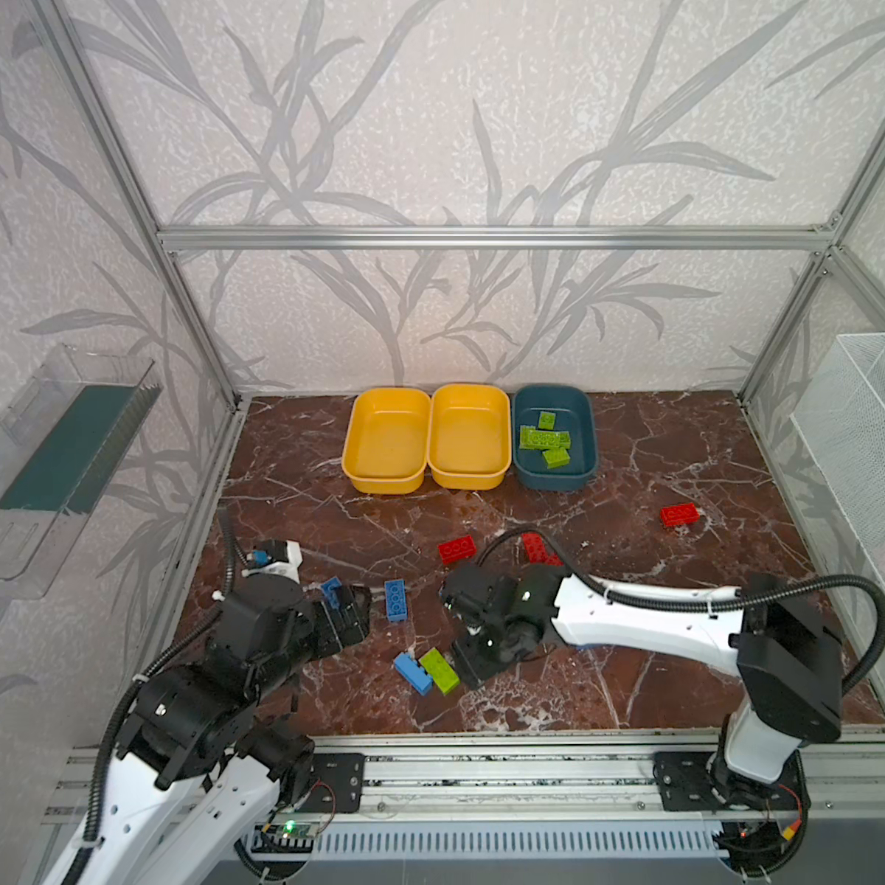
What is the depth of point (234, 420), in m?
1.232
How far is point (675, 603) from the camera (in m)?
0.502
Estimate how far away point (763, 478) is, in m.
1.092
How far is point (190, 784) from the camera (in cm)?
45.3
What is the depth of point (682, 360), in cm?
121.1
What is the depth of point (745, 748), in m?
0.599
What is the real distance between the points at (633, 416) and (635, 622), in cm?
75.5
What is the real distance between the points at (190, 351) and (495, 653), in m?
0.862
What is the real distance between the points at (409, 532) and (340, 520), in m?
0.138
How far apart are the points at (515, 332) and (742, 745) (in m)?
0.818
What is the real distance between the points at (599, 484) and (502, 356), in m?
0.350
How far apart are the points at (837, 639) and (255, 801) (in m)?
0.615
